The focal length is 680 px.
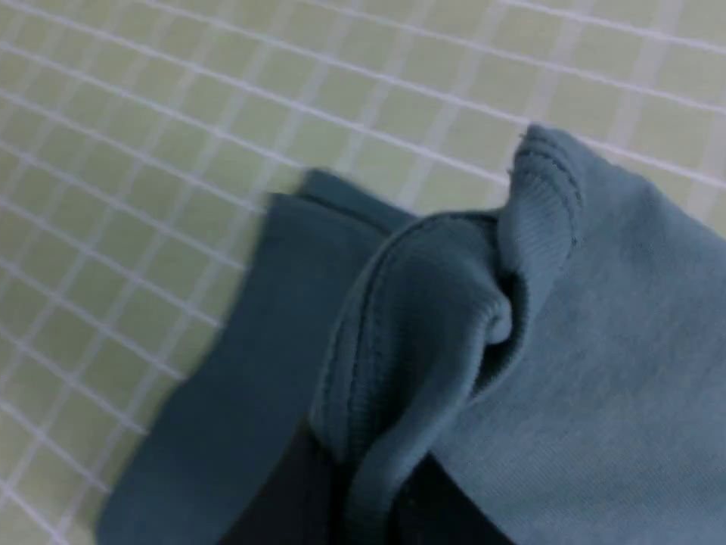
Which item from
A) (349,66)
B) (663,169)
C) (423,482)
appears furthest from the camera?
(349,66)

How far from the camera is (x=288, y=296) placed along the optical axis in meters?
0.393

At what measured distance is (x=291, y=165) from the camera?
0.433 meters

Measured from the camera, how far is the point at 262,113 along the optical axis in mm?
454

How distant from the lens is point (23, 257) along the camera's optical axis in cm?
46.9

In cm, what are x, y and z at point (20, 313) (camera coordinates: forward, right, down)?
(45.3, -23.0, 2.8)

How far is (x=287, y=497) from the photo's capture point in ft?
0.279

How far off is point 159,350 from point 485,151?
0.227 m

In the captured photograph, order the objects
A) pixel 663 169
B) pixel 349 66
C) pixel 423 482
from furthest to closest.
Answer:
pixel 349 66 → pixel 663 169 → pixel 423 482

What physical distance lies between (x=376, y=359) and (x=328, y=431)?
31 mm

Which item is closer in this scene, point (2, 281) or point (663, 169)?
point (663, 169)

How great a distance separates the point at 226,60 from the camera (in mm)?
478

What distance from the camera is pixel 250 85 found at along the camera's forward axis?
0.465 m

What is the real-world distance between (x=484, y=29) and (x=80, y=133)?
290 mm

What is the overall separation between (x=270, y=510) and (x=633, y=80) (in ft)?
1.236

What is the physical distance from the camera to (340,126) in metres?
0.435

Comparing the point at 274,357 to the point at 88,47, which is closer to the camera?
the point at 274,357

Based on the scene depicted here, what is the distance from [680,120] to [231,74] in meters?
0.282

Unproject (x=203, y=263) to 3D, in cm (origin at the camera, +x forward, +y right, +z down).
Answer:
(42.5, -10.0, -0.6)

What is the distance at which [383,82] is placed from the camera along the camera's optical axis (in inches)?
17.24

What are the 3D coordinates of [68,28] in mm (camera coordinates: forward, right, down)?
(535, -231, -192)

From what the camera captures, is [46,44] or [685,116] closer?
[685,116]

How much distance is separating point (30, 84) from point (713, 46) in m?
0.470
